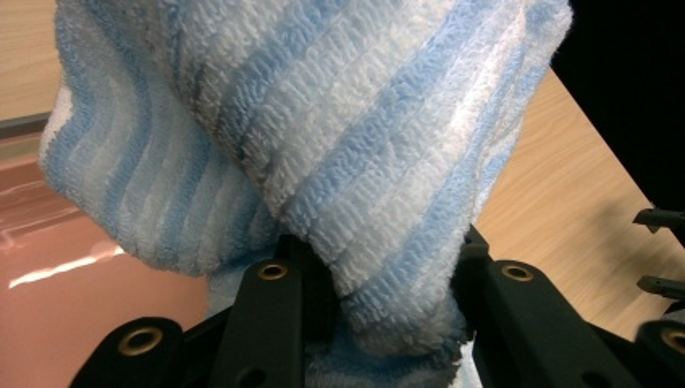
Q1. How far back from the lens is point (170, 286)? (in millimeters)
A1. 271 millimeters

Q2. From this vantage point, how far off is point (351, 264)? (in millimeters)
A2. 72 millimeters

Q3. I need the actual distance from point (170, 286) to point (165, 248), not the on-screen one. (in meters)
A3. 0.203 meters

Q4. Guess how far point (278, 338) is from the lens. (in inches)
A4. 2.2 inches

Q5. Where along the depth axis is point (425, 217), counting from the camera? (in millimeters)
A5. 70 millimeters

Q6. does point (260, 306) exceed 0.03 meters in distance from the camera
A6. yes

